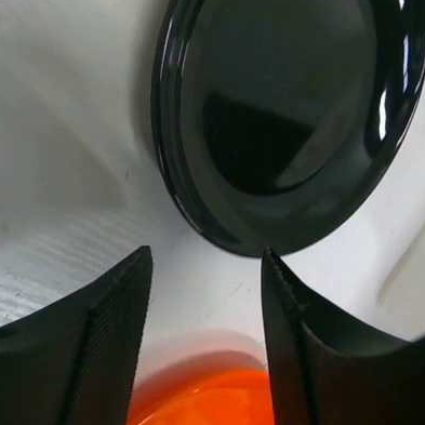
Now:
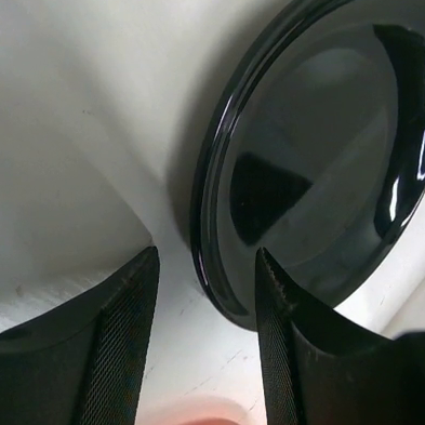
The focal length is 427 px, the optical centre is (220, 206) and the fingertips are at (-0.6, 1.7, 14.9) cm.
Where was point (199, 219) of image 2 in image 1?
[165, 160]
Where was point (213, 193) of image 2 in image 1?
[176, 133]
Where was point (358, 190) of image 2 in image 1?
[343, 112]
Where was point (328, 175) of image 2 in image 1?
[306, 100]
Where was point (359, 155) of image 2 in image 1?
[337, 72]
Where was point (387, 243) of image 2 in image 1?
[383, 164]
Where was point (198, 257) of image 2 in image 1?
[175, 198]
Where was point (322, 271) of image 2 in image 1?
[315, 197]
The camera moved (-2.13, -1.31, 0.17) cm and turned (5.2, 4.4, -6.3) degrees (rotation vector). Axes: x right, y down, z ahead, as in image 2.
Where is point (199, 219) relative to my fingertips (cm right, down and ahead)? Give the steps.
In image 1: (165, 160)
Lens distortion: small
Corrected for the turn = (165, 160) rotated by (-5.2, -4.4, 6.3) degrees = (135, 191)
Shift in x = 135 − 199 = -64 px
Pixels from centre = 135 − 220 = -85 px
Depth = (focal length × move right − pixels from centre × move ahead) / shift = (427 × (-2.13) − (-85) × 0.17) / (-64) = (-909.51 − (-14.45)) / (-64) = -895.06 / (-64) = 14.0 cm
Right of the camera = (x − centre x) × depth / focal length = (199 − 220) × 14.0 / 427 = -0.7 cm
Down from the camera = (y − centre y) × depth / focal length = (219 − 206) × 14.0 / 427 = 0.4 cm
Offset = (right, down, depth) − fingertips = (-0.7, 0.4, 14.0) − (-0.6, 1.7, 14.9) = (-0.1, -1.3, -0.9) cm
Between the fingers? maybe
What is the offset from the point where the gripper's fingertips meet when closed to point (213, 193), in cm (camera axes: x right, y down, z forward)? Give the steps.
In image 1: (176, 133)
Lens distortion: small
Corrected for the turn = (176, 133) rotated by (-5.2, -4.4, 6.3) degrees = (149, 166)
Shift in x = 149 − 213 = -64 px
Pixels from centre = 149 − 220 = -71 px
Depth = (focal length × move right − pixels from centre × move ahead) / shift = (427 × (-2.13) − (-71) × 0.17) / (-64) = (-909.51 − (-12.07)) / (-64) = -897.44 / (-64) = 14.0 cm
Right of the camera = (x − centre x) × depth / focal length = (213 − 220) × 14.0 / 427 = -0.2 cm
Down from the camera = (y − centre y) × depth / focal length = (193 − 206) × 14.0 / 427 = -0.4 cm
Offset = (right, down, depth) − fingertips = (-0.2, -0.4, 14.0) − (-0.6, 1.7, 14.9) = (0.4, -2.1, -0.9) cm
Between the fingers? no
